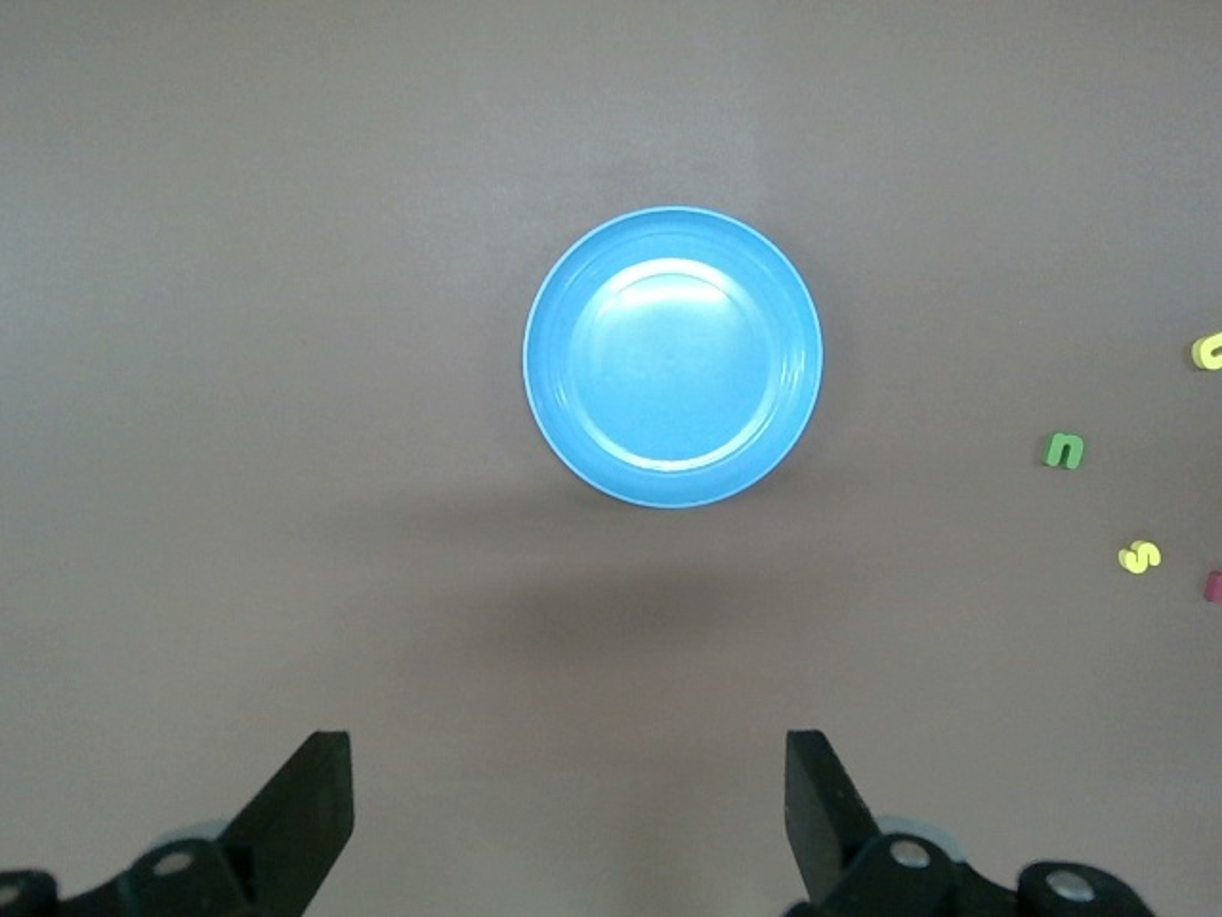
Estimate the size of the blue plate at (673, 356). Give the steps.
Physical span ≈ 19.9 cm
Edges: (524, 382), (821, 332)
Span in the image = √((821 - 524)² + (382 - 332)²) = 301 px
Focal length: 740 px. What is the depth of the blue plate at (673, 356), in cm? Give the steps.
Distance from the camera = focal length · physical span / span in the image = 740 · 19.9 / 301 = 48.9 cm
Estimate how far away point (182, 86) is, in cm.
47.9
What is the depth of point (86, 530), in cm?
53.0
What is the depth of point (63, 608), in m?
0.541
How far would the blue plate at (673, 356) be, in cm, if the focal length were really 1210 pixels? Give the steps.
Distance from the camera = focal length · physical span / span in the image = 1210 · 19.9 / 301 = 80.0 cm
